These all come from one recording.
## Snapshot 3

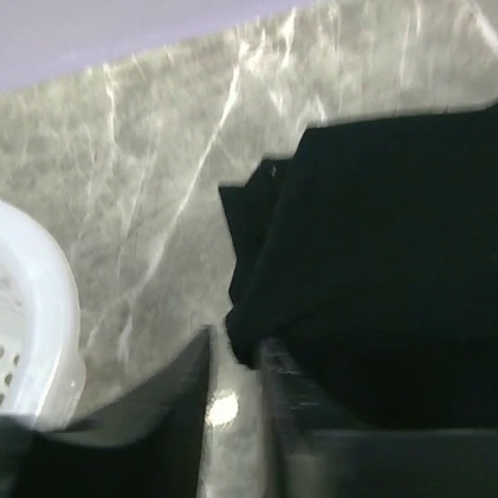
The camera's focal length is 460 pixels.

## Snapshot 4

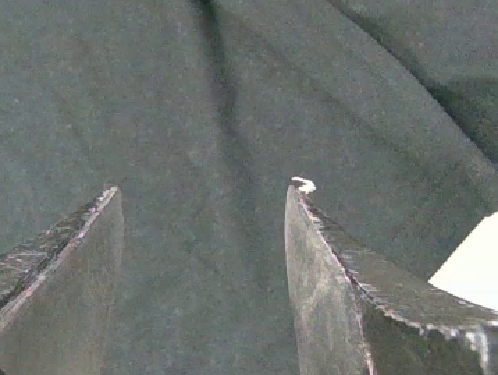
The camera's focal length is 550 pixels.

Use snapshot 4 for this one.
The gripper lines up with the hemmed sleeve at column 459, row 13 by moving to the right.
